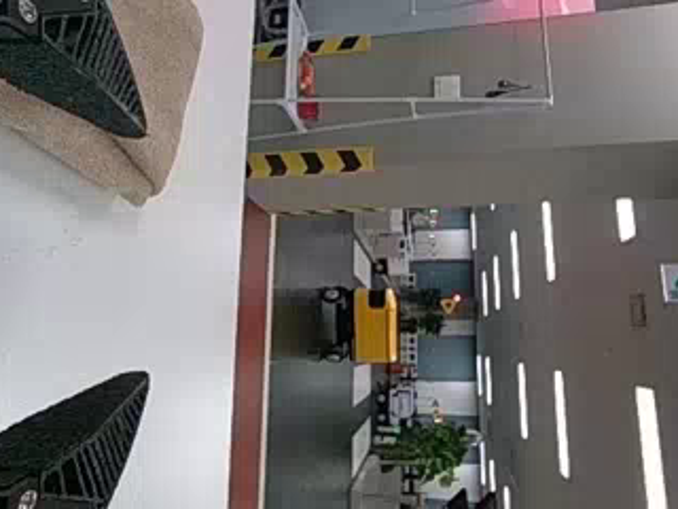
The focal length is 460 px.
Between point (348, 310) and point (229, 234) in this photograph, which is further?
point (348, 310)

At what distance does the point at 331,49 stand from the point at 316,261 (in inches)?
93.72

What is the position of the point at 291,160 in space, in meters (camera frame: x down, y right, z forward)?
(-0.479, -0.243, 2.331)

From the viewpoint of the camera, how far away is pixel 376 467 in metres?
7.81

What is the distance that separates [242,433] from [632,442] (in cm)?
324.0

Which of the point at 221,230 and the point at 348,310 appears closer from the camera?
the point at 221,230

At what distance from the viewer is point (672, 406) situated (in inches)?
124.82

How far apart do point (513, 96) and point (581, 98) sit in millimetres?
290

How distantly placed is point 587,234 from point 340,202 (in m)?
3.22

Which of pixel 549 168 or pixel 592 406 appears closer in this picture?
pixel 549 168

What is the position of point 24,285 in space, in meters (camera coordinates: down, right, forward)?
(0.018, -0.189, 0.272)

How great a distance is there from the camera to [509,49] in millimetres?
2212

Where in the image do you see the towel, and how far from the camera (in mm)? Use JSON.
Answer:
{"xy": [166, 79], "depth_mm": 361}

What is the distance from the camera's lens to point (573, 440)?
5.34 meters

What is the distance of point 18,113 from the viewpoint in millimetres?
248

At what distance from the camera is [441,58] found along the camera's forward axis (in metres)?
2.27

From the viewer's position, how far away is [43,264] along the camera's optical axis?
11.25 inches

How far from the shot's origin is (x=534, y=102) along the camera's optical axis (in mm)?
1917
